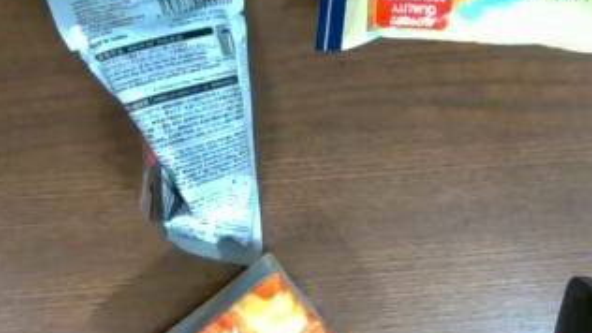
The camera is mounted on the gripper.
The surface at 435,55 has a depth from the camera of 27 cm.
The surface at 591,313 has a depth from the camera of 9 cm.
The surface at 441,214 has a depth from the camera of 28 cm.
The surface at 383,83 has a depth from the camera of 27 cm.
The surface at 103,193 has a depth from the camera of 26 cm.
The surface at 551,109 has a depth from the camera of 28 cm.
